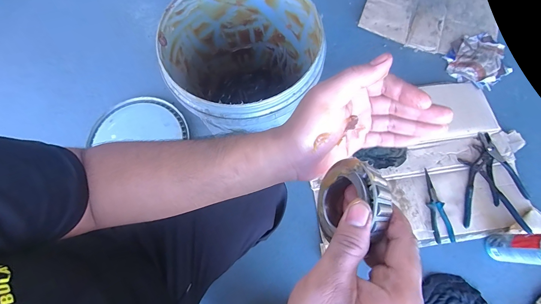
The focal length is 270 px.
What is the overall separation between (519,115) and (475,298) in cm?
59.5

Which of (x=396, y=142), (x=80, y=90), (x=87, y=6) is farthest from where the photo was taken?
(x=87, y=6)

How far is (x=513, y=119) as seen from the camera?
874mm

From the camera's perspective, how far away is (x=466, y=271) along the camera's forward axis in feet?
2.349

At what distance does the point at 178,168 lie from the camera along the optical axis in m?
0.269

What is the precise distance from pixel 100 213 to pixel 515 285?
957mm

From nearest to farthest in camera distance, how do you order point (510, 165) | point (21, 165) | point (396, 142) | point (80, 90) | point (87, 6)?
1. point (21, 165)
2. point (396, 142)
3. point (510, 165)
4. point (80, 90)
5. point (87, 6)

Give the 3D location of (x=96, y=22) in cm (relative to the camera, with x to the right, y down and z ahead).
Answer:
(-65.6, -49.0, 103.3)

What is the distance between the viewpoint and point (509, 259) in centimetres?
69.0

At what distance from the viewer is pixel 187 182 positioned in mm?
270

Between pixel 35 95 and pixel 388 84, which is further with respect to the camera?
pixel 35 95

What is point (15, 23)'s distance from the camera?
1.017 m

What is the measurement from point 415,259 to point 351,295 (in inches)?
1.86

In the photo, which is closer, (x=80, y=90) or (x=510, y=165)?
(x=510, y=165)

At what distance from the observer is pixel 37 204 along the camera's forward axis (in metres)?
0.218

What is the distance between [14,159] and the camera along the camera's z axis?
8.82 inches

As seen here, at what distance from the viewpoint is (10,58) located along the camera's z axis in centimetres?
96.8

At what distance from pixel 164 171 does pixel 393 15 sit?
3.399 feet

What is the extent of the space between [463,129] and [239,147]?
852mm

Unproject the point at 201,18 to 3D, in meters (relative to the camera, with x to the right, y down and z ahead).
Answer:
(-0.154, -0.296, 0.607)

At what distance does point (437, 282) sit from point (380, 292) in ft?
2.252

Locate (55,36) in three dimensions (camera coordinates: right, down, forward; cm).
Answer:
(-79.8, -43.0, 101.5)
